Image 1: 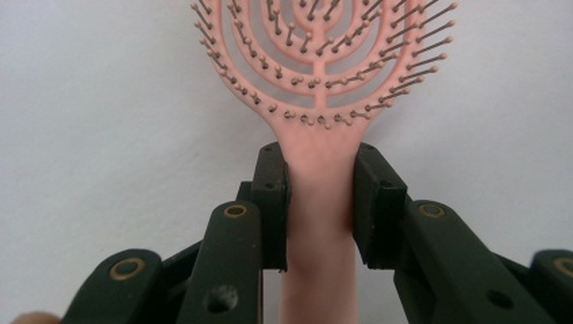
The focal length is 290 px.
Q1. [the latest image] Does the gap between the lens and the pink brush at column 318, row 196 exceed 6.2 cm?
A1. yes

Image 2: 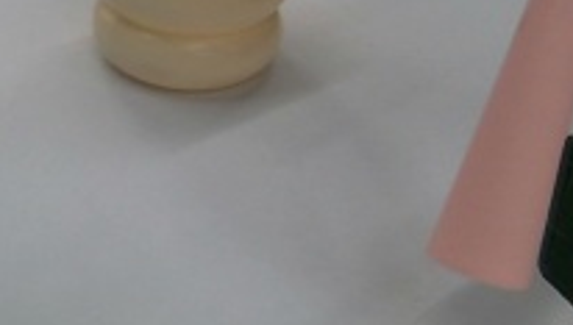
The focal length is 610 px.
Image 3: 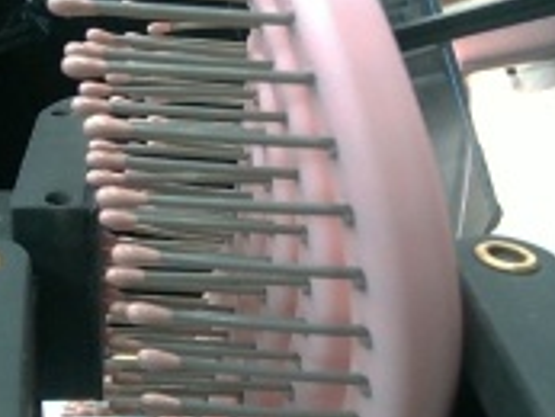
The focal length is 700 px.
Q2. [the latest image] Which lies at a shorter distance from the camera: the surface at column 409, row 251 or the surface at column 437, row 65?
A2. the surface at column 409, row 251

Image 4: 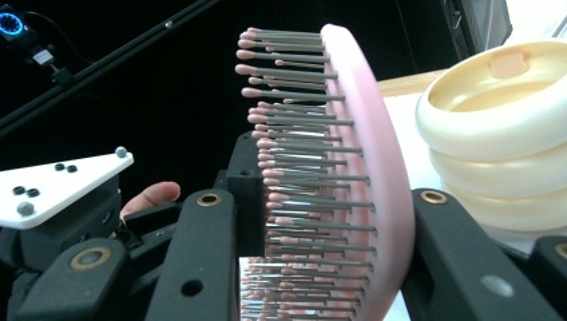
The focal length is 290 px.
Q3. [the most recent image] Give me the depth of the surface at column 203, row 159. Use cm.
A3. about 121.5 cm

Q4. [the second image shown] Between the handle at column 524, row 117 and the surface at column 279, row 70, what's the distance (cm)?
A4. about 16.8 cm

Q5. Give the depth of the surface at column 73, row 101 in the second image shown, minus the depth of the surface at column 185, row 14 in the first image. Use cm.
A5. 15.0 cm

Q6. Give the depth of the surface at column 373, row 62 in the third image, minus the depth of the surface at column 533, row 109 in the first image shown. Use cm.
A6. -6.9 cm

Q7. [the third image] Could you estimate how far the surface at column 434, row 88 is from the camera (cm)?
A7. about 191.6 cm

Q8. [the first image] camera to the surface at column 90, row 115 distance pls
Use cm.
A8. about 14.2 cm

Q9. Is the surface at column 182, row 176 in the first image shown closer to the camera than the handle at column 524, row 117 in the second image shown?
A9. yes

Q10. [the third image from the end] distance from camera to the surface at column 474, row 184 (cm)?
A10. about 20.1 cm

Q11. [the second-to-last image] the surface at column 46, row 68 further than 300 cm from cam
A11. no

